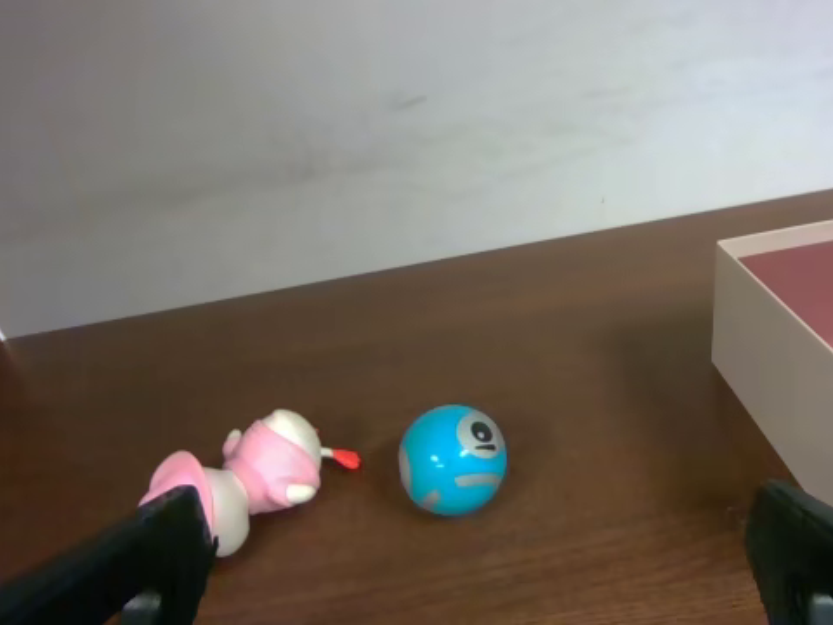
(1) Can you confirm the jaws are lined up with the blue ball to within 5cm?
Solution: no
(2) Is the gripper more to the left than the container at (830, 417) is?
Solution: yes
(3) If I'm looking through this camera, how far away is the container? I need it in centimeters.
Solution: 24.8cm
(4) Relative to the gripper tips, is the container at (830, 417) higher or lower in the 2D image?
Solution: higher
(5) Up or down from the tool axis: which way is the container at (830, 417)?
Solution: down
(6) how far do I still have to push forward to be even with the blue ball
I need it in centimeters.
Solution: 15.3cm
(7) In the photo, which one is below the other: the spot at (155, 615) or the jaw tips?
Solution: the spot at (155, 615)
